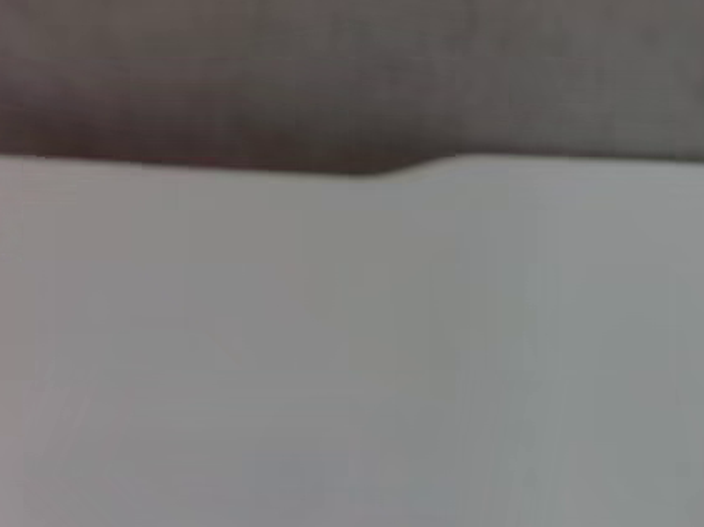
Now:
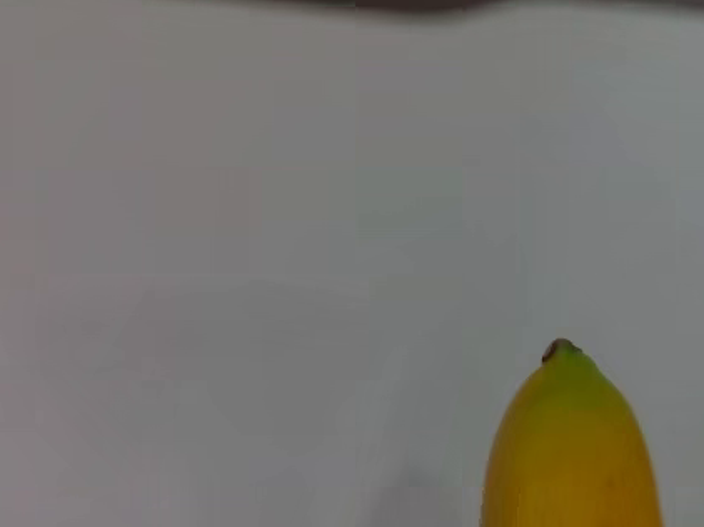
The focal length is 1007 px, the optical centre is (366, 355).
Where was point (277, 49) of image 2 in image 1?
[233, 185]
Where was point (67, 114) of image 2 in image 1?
[44, 254]
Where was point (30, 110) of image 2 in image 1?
[11, 253]
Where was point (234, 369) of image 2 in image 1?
[199, 474]
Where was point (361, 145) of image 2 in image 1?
[310, 267]
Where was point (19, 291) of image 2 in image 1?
[2, 415]
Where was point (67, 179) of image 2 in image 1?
[45, 312]
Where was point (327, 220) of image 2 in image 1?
[281, 335]
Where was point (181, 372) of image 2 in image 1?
[151, 480]
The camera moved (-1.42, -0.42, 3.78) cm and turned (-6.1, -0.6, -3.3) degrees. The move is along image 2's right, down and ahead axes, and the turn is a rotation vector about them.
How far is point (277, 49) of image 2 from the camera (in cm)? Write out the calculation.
Same point in image 1: (233, 185)
Lens distortion: small
With the camera's turn undone = (233, 185) rotated by (6.1, 0.6, 3.3) degrees = (254, 65)
Disparity in x = 254 − 277 = -23 px
Pixels from centre = 254 − 366 = -112 px
Depth = (focal length × move right − pixels from centre × move ahead) ÷ disparity = (1007 × (-1.42) − (-112) × 3.78) ÷ (-23) = (-1429.94 − (-423.36)) ÷ (-23) = -1006.58 ÷ (-23) = 43.8 cm
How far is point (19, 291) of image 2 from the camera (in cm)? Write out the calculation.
Same point in image 1: (2, 415)
Lens distortion: small
With the camera's turn undone = (2, 415) rotated by (6.1, 0.6, 3.3) degrees = (14, 287)
Disparity in x = 14 − 19 = -5 px, too small to triangulate
Depth ≈ 35.4 cm
